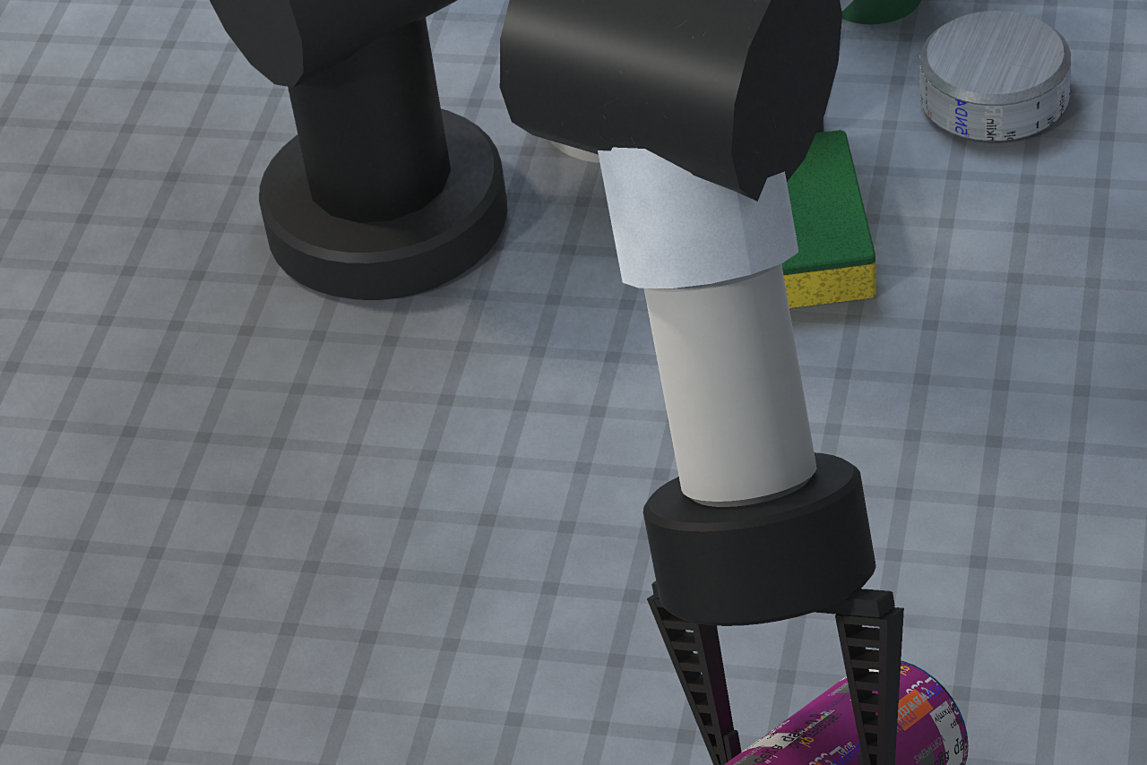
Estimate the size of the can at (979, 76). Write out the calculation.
Physical size ≈ 8.3 cm
Opposite edges: (920, 76), (1070, 76)
Size in the image = 1070 − 920 = 150 px
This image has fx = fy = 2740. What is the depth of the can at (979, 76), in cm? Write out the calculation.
Distance from the camera = focal length × physical size ÷ size in the image = 2740 × 8.3 ÷ 150 = 151.6 cm
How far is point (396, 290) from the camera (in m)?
1.496
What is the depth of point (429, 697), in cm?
130.1
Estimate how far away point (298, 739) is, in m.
1.290
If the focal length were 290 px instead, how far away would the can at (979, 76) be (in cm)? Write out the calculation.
Distance from the camera = focal length × physical size ÷ size in the image = 290 × 8.3 ÷ 150 = 16.0 cm
